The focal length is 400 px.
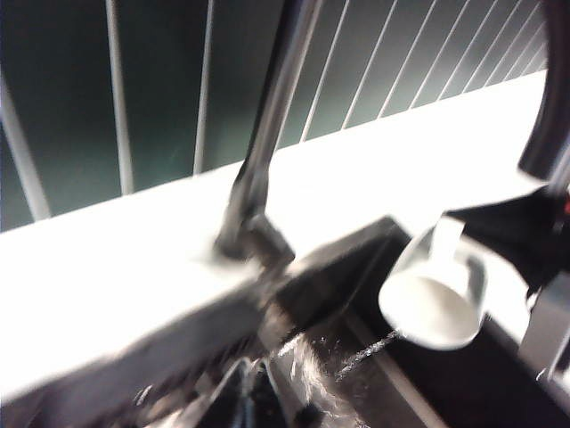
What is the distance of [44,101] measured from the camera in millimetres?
298

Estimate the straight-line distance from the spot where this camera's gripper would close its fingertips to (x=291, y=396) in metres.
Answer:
0.35

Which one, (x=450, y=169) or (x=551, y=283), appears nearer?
(x=551, y=283)

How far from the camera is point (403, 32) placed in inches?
19.59

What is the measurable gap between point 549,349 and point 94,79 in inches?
14.20

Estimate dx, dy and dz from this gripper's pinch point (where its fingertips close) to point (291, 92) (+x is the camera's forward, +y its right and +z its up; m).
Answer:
(0.218, 0.009, 0.133)

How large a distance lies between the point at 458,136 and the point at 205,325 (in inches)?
23.41

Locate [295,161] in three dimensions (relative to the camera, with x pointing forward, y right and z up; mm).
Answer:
(542, 4, 71)

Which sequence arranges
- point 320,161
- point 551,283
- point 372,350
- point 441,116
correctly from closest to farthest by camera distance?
point 551,283 < point 320,161 < point 372,350 < point 441,116

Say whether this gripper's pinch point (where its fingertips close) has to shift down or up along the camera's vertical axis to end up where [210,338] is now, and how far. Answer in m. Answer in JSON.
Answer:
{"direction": "down", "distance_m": 0.081}

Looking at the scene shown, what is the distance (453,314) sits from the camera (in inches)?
14.65

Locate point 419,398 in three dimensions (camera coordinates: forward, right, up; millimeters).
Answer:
(616, 192, -277)

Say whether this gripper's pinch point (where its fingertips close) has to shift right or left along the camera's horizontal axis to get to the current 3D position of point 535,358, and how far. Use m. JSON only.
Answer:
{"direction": "right", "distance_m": 0.161}

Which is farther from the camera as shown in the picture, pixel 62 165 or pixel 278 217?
pixel 278 217

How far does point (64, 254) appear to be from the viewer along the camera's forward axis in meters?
0.40

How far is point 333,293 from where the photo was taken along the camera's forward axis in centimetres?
60.2

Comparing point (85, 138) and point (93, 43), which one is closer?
point (93, 43)

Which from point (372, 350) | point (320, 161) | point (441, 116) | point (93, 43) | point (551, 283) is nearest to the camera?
point (551, 283)

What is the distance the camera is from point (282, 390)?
1.405ft

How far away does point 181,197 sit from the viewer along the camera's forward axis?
44.3cm

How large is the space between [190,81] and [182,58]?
2.4cm

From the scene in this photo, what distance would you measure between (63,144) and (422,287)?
1.098 ft

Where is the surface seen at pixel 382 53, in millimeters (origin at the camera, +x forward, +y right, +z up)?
(503, 111, 201)

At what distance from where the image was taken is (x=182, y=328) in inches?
15.39

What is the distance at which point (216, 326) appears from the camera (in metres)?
0.40

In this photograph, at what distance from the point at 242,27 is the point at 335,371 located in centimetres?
49.8

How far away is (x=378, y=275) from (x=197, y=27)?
41.8 cm
